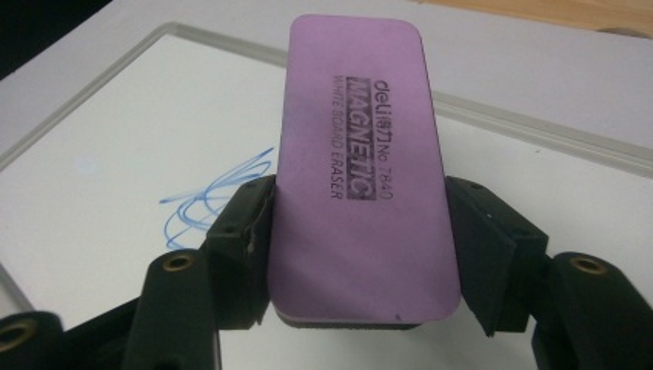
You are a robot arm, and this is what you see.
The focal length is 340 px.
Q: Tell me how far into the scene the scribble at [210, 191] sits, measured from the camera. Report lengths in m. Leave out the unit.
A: 0.22
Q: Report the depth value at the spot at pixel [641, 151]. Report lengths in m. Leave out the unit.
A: 0.17
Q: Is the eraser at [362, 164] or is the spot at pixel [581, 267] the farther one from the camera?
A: eraser at [362, 164]
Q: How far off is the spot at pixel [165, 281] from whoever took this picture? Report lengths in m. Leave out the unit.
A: 0.06
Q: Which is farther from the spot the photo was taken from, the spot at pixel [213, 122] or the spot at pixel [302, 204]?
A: spot at pixel [213, 122]
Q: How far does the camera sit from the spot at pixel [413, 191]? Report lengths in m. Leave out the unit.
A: 0.09
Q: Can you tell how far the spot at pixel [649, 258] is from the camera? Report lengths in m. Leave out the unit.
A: 0.15
